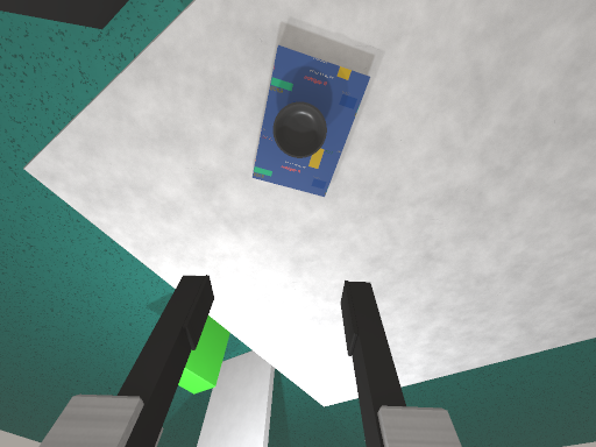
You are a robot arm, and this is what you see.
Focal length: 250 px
> How far the fingers are from the spot at (222,66)? Tell me briefly.
Something like 34.3 centimetres.
> Is the book at a distance of less than 70 centimetres from the tips of the gripper fingers? (Y/N)
Y
> In the left-right direction, how far is the bowl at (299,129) from the fingers? Tell me briefly.
Something like 0.7 centimetres right.
> am i left of the spot at (153,103)
(Y/N)
N
> How far does the camera sit from the bowl? Tell me briefly.
About 37.1 centimetres.
> Should the hand be moved left or right to match up with the spot at (335,98)? Tell me briefly.
Right, I think.
> Is the gripper going to be short of the spot at (153,103) even after moving 58 centimetres in the direction it points? (Y/N)
N
